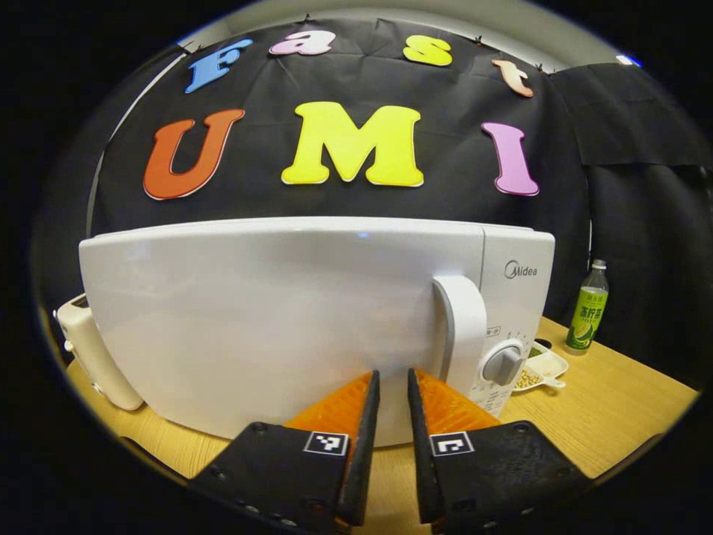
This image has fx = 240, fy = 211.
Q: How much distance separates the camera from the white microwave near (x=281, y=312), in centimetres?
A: 12.2 cm
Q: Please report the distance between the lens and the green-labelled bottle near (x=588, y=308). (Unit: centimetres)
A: 26.8 cm
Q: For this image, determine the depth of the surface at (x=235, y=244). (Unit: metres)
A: 0.111 m
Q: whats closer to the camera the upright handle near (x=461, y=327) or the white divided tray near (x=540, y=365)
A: the upright handle
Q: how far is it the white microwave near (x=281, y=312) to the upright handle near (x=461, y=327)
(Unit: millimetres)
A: 95 mm
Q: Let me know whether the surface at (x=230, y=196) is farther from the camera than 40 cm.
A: yes
